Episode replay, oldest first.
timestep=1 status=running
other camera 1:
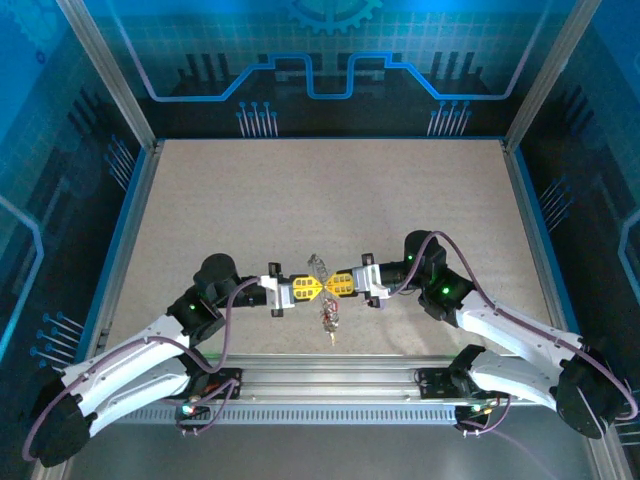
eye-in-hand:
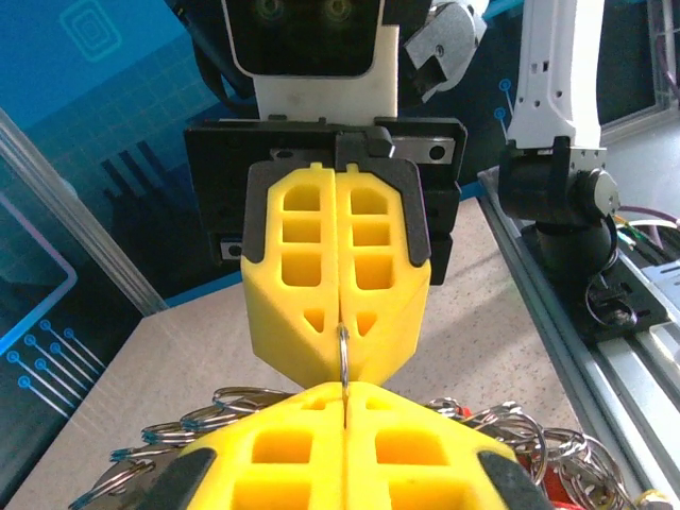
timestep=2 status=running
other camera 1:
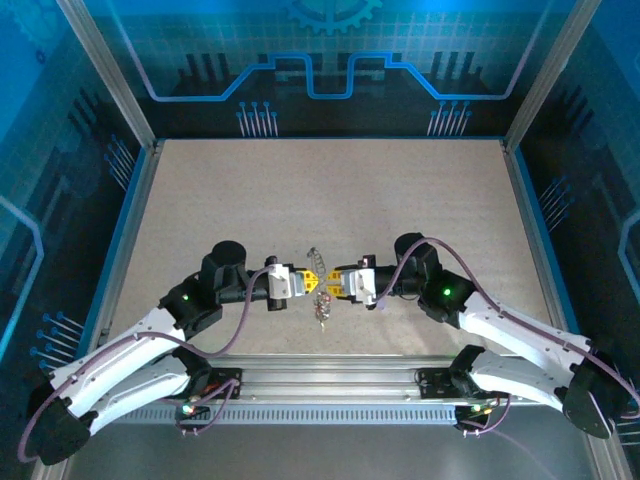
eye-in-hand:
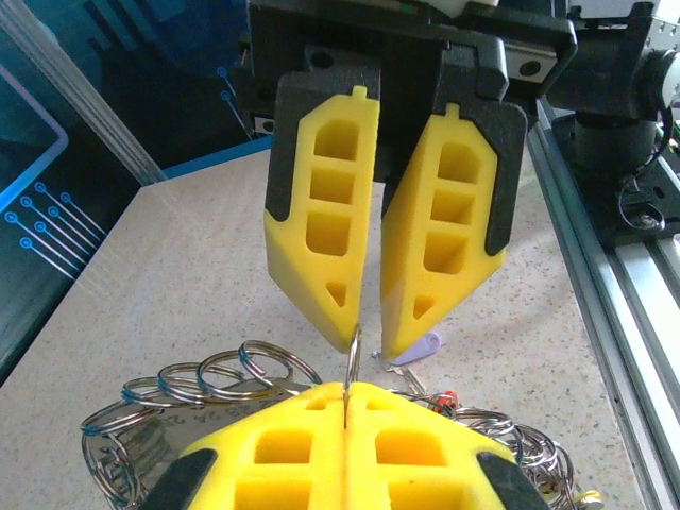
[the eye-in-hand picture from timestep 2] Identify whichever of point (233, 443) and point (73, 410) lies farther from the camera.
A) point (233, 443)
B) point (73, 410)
B)
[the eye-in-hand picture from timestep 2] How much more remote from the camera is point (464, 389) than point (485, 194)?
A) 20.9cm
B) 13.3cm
A)
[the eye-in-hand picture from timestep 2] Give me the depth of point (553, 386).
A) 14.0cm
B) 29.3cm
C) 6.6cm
B)
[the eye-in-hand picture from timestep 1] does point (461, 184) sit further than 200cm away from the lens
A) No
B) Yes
A)
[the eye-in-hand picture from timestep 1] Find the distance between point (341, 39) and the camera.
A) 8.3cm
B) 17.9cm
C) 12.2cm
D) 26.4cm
C)
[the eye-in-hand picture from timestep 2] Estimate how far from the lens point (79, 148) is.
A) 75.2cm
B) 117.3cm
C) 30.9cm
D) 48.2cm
A)
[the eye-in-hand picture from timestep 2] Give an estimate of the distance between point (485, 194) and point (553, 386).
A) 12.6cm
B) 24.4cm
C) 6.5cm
B)
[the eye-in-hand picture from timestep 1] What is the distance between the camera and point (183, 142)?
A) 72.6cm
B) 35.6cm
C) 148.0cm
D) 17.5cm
A)
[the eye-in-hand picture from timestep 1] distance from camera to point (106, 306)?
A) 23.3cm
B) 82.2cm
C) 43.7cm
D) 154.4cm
B)
